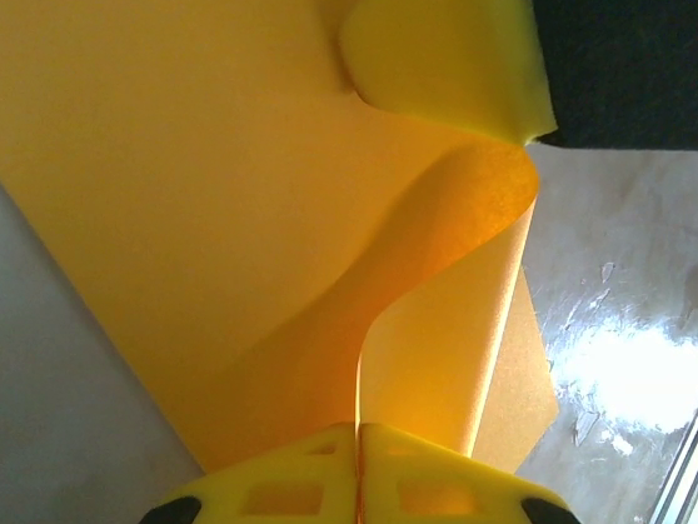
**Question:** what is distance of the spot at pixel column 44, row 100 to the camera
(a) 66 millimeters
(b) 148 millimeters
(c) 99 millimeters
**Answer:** a

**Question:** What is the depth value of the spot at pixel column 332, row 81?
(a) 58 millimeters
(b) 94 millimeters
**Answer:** b

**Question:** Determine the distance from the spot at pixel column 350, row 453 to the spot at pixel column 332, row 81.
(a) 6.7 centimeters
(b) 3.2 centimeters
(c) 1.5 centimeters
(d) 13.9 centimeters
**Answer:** a

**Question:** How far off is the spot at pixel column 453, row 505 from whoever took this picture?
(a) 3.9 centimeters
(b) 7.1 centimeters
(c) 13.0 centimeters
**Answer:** b

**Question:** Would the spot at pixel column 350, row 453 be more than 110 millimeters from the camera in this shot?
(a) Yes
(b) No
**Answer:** b

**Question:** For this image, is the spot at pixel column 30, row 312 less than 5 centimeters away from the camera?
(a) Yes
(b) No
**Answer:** b

